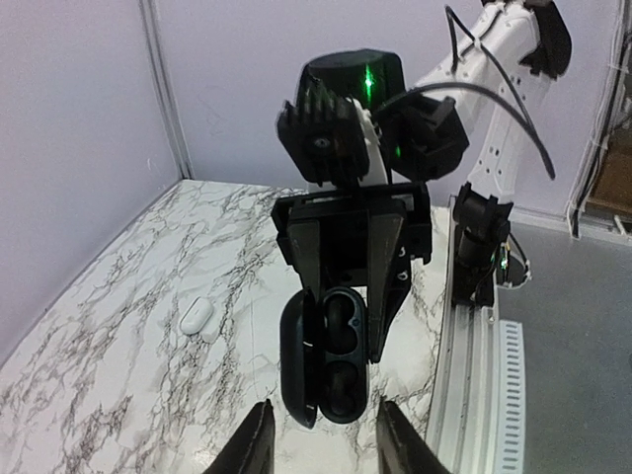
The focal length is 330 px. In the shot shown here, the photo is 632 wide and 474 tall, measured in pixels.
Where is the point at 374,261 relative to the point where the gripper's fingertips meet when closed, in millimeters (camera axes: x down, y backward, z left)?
(-44, -78, -26)

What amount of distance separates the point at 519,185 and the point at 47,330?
1.00m

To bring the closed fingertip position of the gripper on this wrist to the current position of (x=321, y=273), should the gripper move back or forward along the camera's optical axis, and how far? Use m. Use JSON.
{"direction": "forward", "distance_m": 0.085}

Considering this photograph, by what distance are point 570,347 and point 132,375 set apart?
65.2cm

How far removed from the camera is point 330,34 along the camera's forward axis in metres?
0.58

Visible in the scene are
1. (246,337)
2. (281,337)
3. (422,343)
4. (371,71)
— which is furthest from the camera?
(246,337)

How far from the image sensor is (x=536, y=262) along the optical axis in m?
0.53

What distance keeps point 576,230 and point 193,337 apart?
0.77 m

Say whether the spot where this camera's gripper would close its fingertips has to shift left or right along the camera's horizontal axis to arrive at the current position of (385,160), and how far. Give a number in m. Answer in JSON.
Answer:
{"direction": "right", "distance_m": 0.046}

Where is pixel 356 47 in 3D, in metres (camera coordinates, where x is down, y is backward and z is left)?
(-0.388, -0.583, -0.069)

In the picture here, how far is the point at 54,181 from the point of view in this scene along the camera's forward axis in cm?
52.4

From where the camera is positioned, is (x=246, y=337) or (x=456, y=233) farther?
(x=456, y=233)

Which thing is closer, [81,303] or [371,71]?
[371,71]

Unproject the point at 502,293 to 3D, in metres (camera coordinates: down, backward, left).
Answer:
(0.081, -0.485, -0.292)

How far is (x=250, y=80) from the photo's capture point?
2.271 feet

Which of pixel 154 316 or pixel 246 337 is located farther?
pixel 154 316

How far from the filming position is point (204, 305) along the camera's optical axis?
485 millimetres

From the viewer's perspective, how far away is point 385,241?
0.17 metres

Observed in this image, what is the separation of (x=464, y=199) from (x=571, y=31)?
405mm

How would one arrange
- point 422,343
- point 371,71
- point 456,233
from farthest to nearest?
point 456,233 > point 422,343 > point 371,71

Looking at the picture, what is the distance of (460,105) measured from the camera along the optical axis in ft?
0.87

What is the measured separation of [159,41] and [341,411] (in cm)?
90.5

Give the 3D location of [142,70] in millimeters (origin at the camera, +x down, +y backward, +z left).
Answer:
(-434, -677, 451)

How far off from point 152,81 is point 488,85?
31.33 inches

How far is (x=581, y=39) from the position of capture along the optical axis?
40.2 cm

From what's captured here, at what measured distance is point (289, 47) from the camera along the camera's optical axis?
2.035 feet

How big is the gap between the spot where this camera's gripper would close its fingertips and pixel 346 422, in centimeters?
6.0
